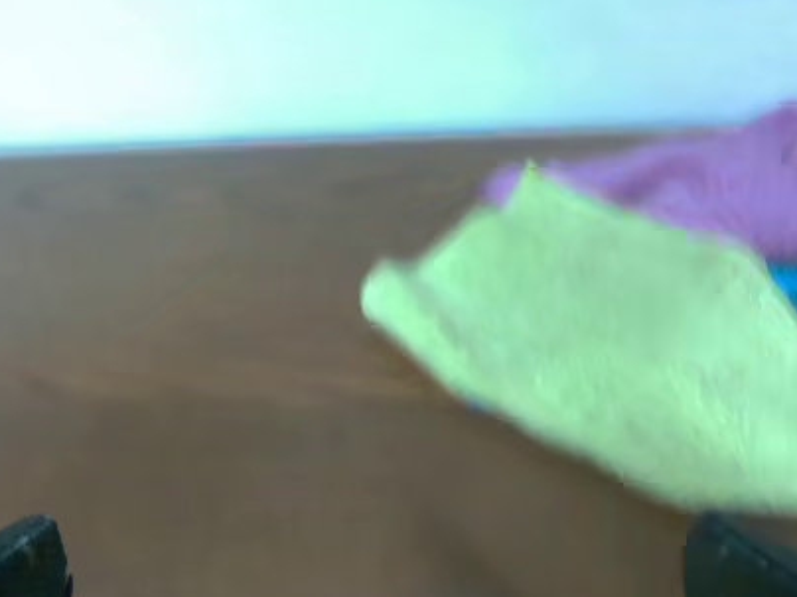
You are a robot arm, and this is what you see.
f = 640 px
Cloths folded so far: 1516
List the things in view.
green cloth, purple cloth, bit of something blue, brown surface, pale background, dark gripper tips

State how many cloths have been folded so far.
So far, 1516 cloths have been folded.

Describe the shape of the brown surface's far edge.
It is a nearly straight line running across the photo.

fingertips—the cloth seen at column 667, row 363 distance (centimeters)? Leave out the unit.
25.5

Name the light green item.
It looks like a soft piece of fabric, such as a cloth or towel.

